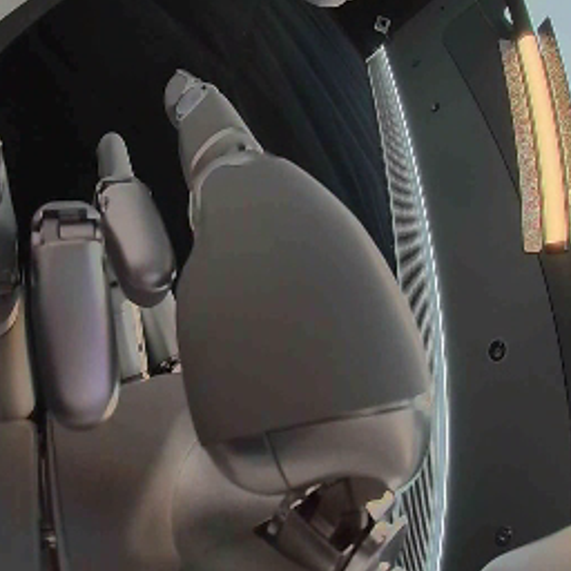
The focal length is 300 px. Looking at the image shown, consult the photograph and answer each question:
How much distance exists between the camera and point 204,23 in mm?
796

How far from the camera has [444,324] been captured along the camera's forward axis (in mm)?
1346

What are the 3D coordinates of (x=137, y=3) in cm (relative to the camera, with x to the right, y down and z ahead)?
(-36.9, -59.8, 56.8)

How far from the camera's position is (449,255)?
1.447 metres

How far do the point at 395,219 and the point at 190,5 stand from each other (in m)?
1.417

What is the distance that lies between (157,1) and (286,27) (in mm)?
915

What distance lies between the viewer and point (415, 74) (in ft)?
6.720

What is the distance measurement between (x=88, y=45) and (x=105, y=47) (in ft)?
0.155

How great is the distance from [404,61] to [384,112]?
0.491 m

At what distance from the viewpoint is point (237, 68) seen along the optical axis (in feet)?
2.913

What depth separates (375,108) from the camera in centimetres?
226.6

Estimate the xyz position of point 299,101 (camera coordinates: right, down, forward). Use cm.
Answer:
(8.6, -61.9, 119.1)

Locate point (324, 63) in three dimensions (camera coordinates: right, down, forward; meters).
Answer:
(0.288, -1.040, 1.612)

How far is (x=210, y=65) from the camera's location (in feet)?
2.543

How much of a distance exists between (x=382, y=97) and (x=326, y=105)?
109.0 centimetres

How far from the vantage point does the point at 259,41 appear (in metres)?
1.067

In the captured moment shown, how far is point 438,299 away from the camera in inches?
55.51
